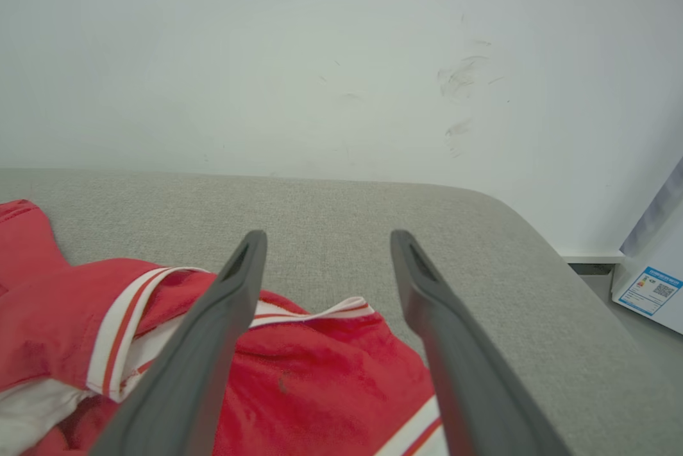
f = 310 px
Planning a pinch grasp on the printed label: how wide is it, in cm? A rough figure will do.

10

From this vantage point, how far off is the printed label, in cm? A rough figure will do.

65

Based on this photo, what's the distance between the garment near (43,331) and the printed label near (656,286), in cm? A rough figure will do.

99

